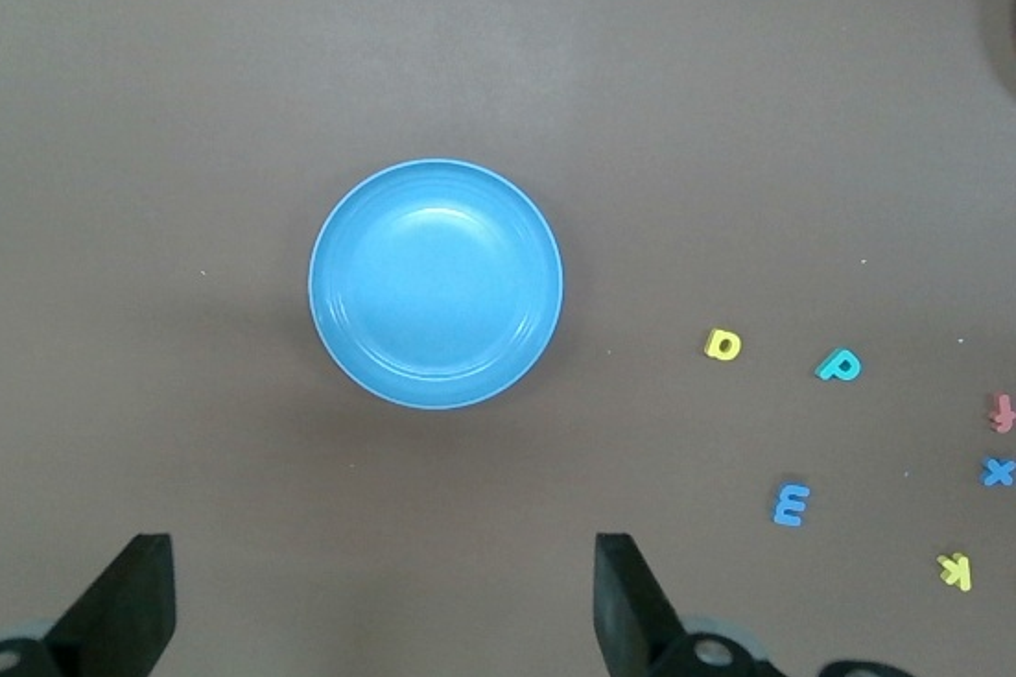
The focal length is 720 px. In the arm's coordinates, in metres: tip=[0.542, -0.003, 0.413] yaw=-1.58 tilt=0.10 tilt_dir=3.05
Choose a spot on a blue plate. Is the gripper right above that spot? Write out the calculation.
Blue plate: pixel (436, 261)
Spot straight below the gripper: (422, 262)
Gap right in the image ≈ 0.011 m
Gap up in the image ≈ 0.000 m
Image right, in the arm's axes = (cos(yaw), sin(yaw)) = (cos(-1.58), sin(-1.58)) = (-0.009, -1.000)
Image up, in the arm's axes = (-sin(yaw), cos(yaw)) = (1.000, -0.009)
Move = gap right · image right + gap up · image up = 0.011 · (-0.009, -1.000) + 0.000 · (1.000, -0.009) = (0.000, -0.011) m
Goal = tip + move = (0.542, -0.003) + (0.000, -0.011) = (0.542, -0.014) m
Length of the move = √(0.000² + (-0.011)²) = 0.011 m
Lined up (within 0.02 m)? 0.011 < 0.02, so yes
